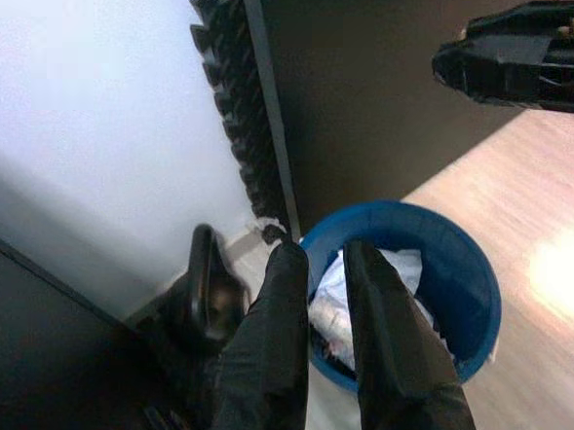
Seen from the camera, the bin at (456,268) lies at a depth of 62.0 centimetres.
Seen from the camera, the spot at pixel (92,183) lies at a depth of 57.7 centimetres.
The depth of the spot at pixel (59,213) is 57.9 centimetres.
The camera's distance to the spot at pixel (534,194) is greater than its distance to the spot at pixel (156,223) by 19.5 centimetres.
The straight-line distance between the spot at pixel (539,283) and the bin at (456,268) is 31.2 centimetres.
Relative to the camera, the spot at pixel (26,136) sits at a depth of 47.5 centimetres.
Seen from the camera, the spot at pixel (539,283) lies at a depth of 80.4 centimetres.
